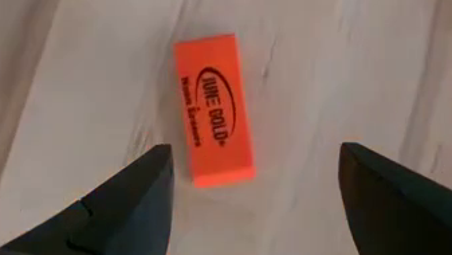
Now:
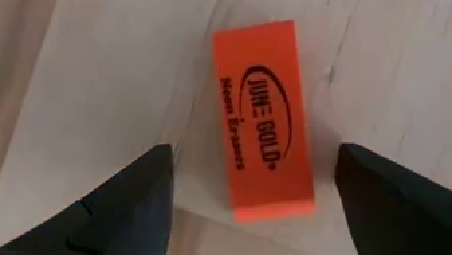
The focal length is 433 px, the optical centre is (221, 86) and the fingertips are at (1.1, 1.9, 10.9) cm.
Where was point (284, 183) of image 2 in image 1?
[231, 156]
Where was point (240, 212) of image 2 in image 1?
[198, 180]
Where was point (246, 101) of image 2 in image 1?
[200, 94]
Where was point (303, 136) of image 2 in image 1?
[245, 119]
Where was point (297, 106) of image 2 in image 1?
[239, 97]
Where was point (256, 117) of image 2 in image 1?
[209, 106]
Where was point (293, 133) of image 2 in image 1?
[236, 118]
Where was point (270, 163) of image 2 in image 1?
[220, 140]
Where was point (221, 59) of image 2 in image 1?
[181, 63]
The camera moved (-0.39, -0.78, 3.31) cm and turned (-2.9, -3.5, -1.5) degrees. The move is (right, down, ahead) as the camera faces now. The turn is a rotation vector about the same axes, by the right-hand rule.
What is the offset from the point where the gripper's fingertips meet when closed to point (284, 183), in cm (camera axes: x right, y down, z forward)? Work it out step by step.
Same point in image 1: (231, 156)
Lens distortion: small
Corrected for the turn = (231, 156) rotated by (2.9, 3.5, 1.5) degrees = (256, 134)
Disparity in y = 134 - 183 = -49 px
Pixels from centre = 134 - 86 = 48 px
Depth = (focal length * move down - pixels from centre * move ahead) / disparity = (433 * (-0.78) - 48 * 3.31) / (-49) = (-337.74 - 158.88) / (-49) = -496.62 / (-49) = 10.1 cm
Right of the camera = (x - centre x) * depth / focal length = (284 - 221) * 10.1 / 433 = 1.5 cm
Down from the camera = (y - centre y) * depth / focal length = (183 - 86) * 10.1 / 433 = 2.3 cm
From the fingertips = (right, down, depth) - fingertips = (1.5, 2.3, 10.1) - (1.1, 1.9, 10.9) = (0.4, 0.4, -0.8) cm
Is that point where the fingertips would close? yes
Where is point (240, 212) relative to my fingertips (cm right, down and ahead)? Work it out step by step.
Same point in image 1: (198, 180)
Lens distortion: small
Corrected for the turn = (198, 180) rotated by (2.9, 3.5, 1.5) degrees = (222, 157)
Disparity in y = 157 - 212 = -55 px
Pixels from centre = 157 - 86 = 71 px
Depth = (focal length * move down - pixels from centre * move ahead) / disparity = (433 * (-0.78) - 71 * 3.31) / (-55) = (-337.74 - 235.01) / (-55) = -572.75 / (-55) = 10.4 cm
Right of the camera = (x - centre x) * depth / focal length = (240 - 221) * 10.4 / 433 = 0.5 cm
Down from the camera = (y - centre y) * depth / focal length = (212 - 86) * 10.4 / 433 = 3.0 cm
From the fingertips = (right, down, depth) - fingertips = (0.5, 3.0, 10.4) - (1.1, 1.9, 10.9) = (-0.6, 1.1, -0.5) cm
Is that point where the fingertips would close? yes
